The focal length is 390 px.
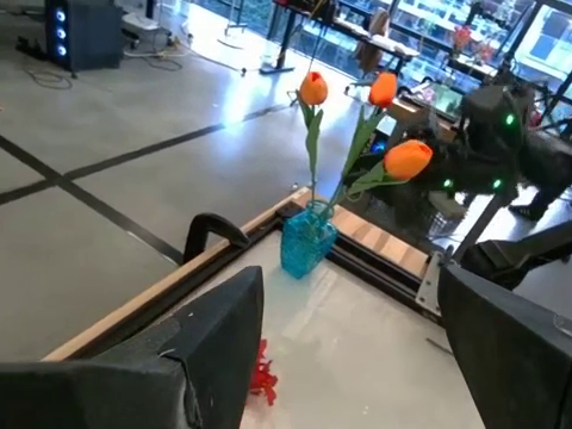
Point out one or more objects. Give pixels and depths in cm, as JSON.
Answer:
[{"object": "vase", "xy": [306, 242], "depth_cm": 58.6}]

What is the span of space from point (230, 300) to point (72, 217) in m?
1.962

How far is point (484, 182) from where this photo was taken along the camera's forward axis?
45.0cm

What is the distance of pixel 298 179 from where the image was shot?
107.45 inches

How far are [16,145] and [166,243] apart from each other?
1019 mm

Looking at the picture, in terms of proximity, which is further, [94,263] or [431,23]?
[431,23]

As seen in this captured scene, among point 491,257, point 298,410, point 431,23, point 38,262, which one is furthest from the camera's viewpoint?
point 431,23

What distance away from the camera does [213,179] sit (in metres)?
2.414

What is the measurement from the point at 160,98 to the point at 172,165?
1.012 metres

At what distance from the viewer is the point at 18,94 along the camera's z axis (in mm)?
2545

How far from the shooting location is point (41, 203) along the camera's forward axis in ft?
5.989

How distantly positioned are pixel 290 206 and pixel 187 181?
1650mm

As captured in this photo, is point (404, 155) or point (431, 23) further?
point (431, 23)

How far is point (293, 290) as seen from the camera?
606 mm

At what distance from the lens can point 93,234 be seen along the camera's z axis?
175.7 cm

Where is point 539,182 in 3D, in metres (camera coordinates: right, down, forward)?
(0.310, -0.039, 0.446)

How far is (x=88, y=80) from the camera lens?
9.876 feet

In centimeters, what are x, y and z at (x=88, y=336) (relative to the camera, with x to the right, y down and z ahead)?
(-21.9, 13.6, 44.4)
